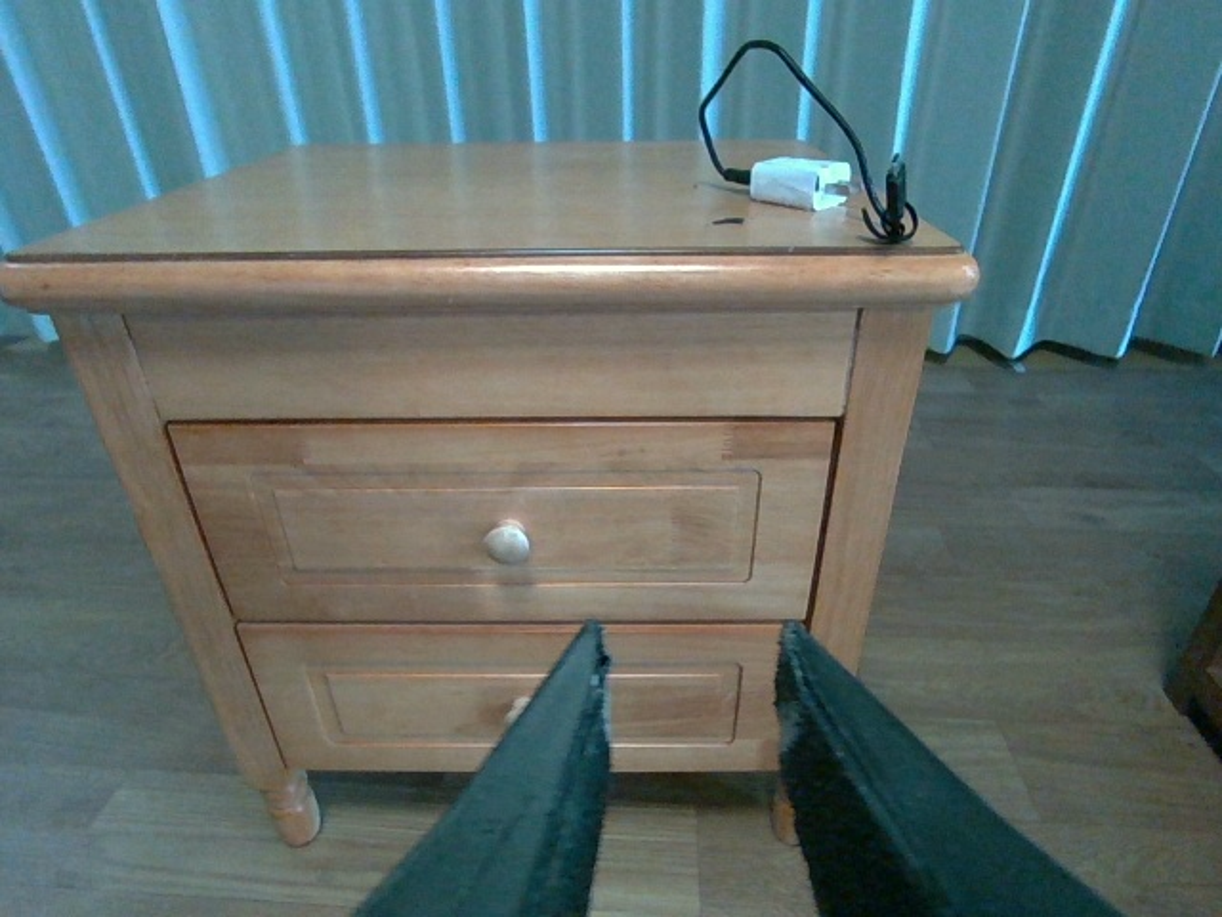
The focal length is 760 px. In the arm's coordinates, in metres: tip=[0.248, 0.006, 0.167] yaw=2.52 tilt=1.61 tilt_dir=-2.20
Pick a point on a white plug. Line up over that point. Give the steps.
White plug: pixel (799, 184)
Spot straight below the gripper: below the image
Offset right in the image ≈ 0.099 m
Offset up in the image ≈ 0.384 m
Image right, in the arm's axes = (cos(yaw), sin(yaw)) = (cos(2.52), sin(2.52)) = (-0.813, 0.582)
Image up, in the arm's axes = (-sin(yaw), cos(yaw)) = (-0.582, -0.813)
Move = offset right × image right + offset up × image up = 0.099 × (-0.813, 0.582) + 0.384 × (-0.582, -0.813) = (-0.304, -0.255) m
New position = tip + move = (0.248, 0.006) + (-0.304, -0.255) = (-0.056, -0.249) m
Distance to move = √((-0.304)² + (-0.255)²) = 0.397 m
Lined up before the move (within 0.02 m)? 0.397 ≥ 0.02, so no
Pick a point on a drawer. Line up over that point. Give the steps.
Drawer: pixel (506, 520)
Spot straight below the gripper: below the image
Offset right in the image ≈ -0.075 m
Offset up in the image ≈ 0.303 m
Image right, in the arm's axes = (cos(yaw), sin(yaw)) = (cos(2.52), sin(2.52)) = (-0.813, 0.582)
Image up, in the arm's axes = (-sin(yaw), cos(yaw)) = (-0.582, -0.813)
Move = offset right × image right + offset up × image up = -0.075 × (-0.813, 0.582) + 0.303 × (-0.582, -0.813) = (-0.115, -0.290) m
New position = tip + move = (0.248, 0.006) + (-0.115, -0.290) = (0.133, -0.284) m
Distance to move = √((-0.115)² + (-0.290)²) = 0.312 m
Lined up before the move (within 0.02 m)? 0.312 ≥ 0.02, so no
